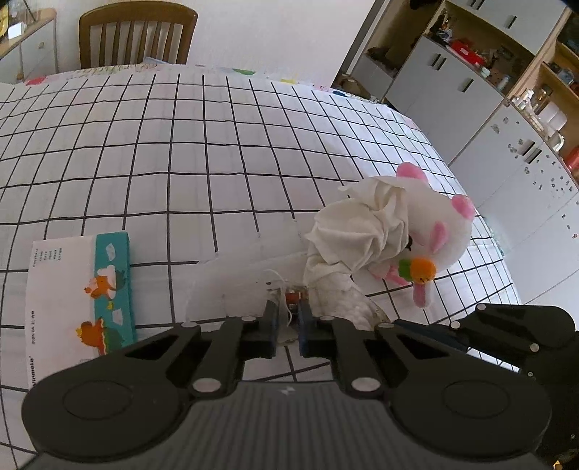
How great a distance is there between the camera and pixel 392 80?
2.139 m

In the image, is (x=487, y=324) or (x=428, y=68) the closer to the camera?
(x=487, y=324)

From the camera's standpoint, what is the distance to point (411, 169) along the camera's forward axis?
0.824ft

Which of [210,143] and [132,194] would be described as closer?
[132,194]

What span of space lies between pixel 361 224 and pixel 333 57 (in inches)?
48.16

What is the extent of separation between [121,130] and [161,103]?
0.074m

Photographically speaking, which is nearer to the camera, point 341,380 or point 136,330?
point 341,380

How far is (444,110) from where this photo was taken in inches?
68.07

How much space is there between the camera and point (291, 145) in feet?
1.046

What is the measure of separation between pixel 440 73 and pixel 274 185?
230.2 cm

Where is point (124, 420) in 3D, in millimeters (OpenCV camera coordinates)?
(-34, 38, 40)

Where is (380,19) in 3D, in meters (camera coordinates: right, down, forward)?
(0.976, -2.311, 1.981)

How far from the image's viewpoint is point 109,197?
0.201 metres

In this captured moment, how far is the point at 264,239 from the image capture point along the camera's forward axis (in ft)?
0.763

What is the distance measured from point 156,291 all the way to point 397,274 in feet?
0.679

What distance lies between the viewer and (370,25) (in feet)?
6.781

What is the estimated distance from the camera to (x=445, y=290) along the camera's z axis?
0.277 metres

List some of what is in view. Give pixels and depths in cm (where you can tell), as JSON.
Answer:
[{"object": "wooden chair", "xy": [137, 33], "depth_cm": 63.7}, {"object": "crumpled white cloth", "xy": [358, 231], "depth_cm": 19.8}, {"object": "checked cloth", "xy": [181, 152], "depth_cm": 25.6}, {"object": "string", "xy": [290, 316]}]
